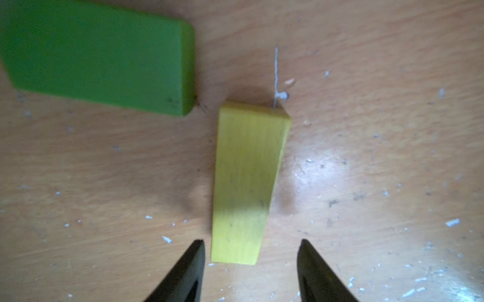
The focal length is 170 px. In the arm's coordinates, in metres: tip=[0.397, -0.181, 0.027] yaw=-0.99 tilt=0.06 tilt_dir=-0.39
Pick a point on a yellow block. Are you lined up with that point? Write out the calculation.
Yellow block: pixel (246, 183)
Spot straight below the gripper: (247, 245)
Offset right in the image ≈ -0.001 m
Offset up in the image ≈ 0.041 m
Image right, in the arm's axes = (cos(yaw), sin(yaw)) = (cos(-0.99), sin(-0.99)) = (0.549, -0.836)
Image up, in the arm's axes = (-sin(yaw), cos(yaw)) = (0.836, 0.549)
Move = offset right * image right + offset up * image up = -0.001 * (0.549, -0.836) + 0.041 * (0.836, 0.549) = (0.034, 0.023) m
Goal = tip + move = (0.397, -0.181) + (0.034, 0.023) = (0.431, -0.158) m
Length of the move = sqrt(0.034^2 + 0.023^2) = 0.041 m
Lined up (within 0.02 m)? 0.041 >= 0.02, so no
